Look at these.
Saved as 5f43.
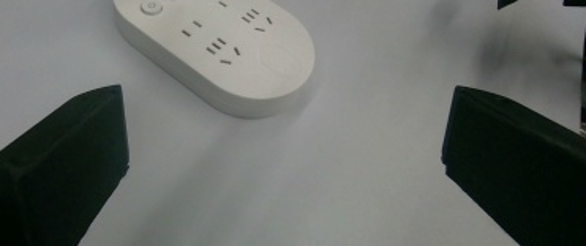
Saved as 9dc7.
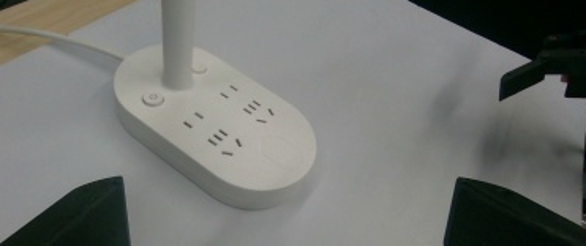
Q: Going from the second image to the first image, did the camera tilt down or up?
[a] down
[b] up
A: a
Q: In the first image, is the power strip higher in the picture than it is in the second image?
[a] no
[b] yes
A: b
